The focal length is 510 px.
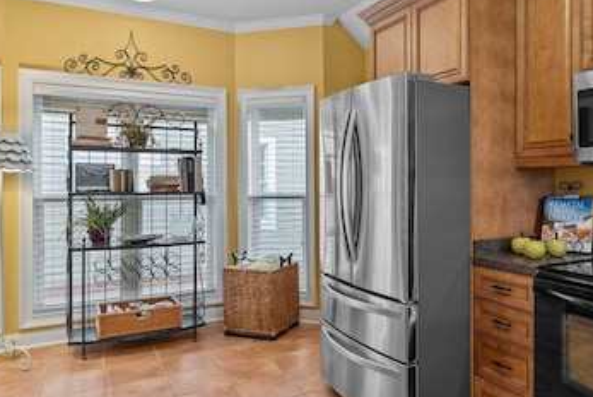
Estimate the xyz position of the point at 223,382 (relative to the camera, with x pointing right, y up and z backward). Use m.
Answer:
(-0.45, -1.16, -3.39)

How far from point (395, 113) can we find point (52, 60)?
9.87 ft

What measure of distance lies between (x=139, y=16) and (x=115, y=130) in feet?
3.26

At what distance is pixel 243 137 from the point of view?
15.3ft

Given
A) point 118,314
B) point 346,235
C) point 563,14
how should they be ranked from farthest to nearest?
point 118,314 > point 346,235 > point 563,14

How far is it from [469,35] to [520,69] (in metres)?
0.35

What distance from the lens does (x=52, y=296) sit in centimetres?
430

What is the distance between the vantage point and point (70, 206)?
4037 mm

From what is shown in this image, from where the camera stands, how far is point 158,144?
4436 mm

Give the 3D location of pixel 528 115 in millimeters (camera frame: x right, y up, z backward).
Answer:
(1198, 427, -2469)

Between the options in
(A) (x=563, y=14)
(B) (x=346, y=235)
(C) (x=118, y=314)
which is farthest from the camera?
(C) (x=118, y=314)

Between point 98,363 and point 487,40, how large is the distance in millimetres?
3368

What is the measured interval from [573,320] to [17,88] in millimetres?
4025

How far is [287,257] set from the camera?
174 inches

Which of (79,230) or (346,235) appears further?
(79,230)

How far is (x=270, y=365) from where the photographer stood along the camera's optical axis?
143 inches

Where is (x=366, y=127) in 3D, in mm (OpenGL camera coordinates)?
(370, 370, -2594)

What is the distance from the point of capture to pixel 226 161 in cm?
466

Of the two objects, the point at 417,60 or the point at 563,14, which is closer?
the point at 563,14

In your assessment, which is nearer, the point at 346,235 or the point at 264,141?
the point at 346,235

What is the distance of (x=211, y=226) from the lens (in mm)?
4703

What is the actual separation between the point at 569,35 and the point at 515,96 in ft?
1.34

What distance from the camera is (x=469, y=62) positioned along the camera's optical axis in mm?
2415
